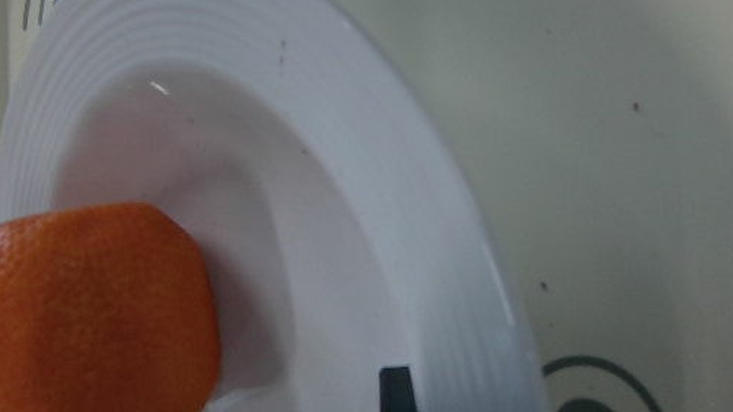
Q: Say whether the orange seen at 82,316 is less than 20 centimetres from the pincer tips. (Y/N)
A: Y.
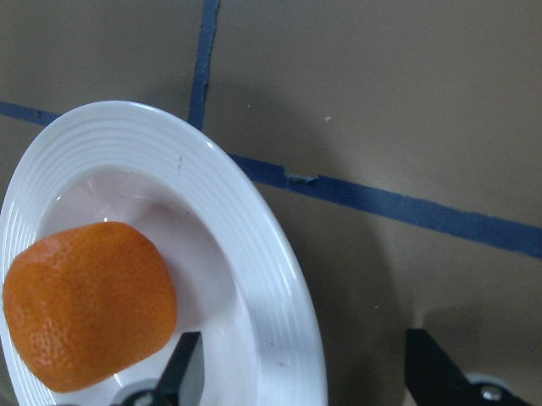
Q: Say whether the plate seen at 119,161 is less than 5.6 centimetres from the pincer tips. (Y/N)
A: N.
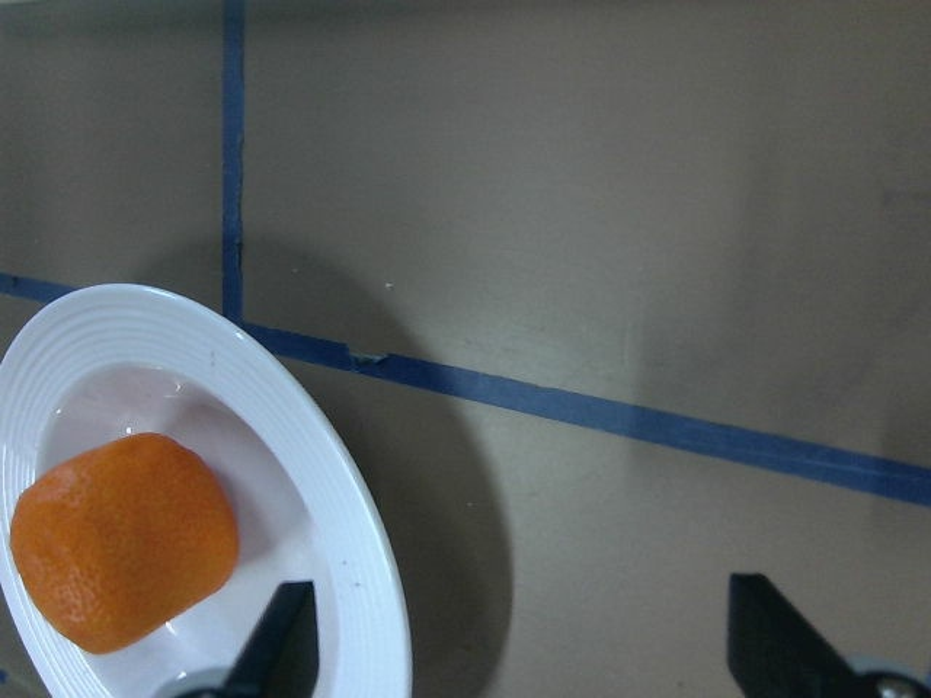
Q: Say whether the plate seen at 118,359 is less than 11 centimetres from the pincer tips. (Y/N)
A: N.
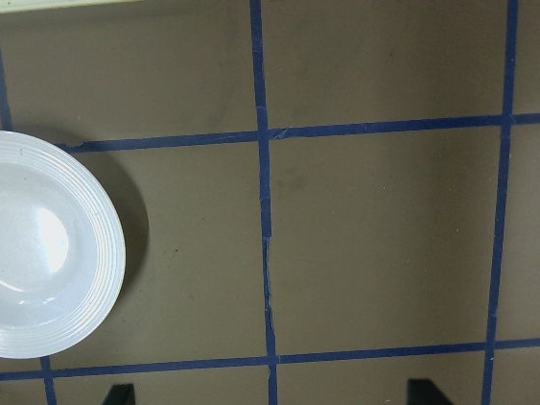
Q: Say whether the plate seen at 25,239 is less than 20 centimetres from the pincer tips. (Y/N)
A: N.
